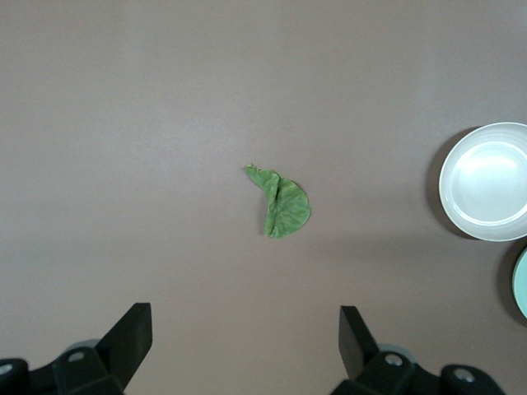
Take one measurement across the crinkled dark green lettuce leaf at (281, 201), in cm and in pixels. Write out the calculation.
Real span ≈ 11.7 cm
Edge pixels: (272, 171), (291, 232)
Span in pixels = √((291 - 272)² + (232 - 171)²) = 64 px
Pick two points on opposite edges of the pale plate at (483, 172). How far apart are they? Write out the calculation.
Real span ≈ 18.7 cm
Edge pixels: (482, 127), (482, 239)
Span in pixels = 239 - 127 = 112 px
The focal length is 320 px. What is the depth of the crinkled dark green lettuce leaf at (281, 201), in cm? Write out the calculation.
Distance from the camera = focal length · real span / span in pixels = 320 · 11.7 / 64 = 58.5 cm
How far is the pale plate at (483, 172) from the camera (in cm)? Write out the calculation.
Distance from the camera = focal length · real span / span in pixels = 320 · 18.7 / 112 = 53.4 cm
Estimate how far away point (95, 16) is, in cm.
57.3
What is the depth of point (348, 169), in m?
0.566
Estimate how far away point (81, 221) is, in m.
0.613
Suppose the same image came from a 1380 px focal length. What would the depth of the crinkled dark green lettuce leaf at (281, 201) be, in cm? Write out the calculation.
Distance from the camera = focal length · real span / span in pixels = 1380 · 11.7 / 64 = 252.3 cm
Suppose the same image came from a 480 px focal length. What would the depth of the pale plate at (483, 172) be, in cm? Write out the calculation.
Distance from the camera = focal length · real span / span in pixels = 480 · 18.7 / 112 = 80.1 cm
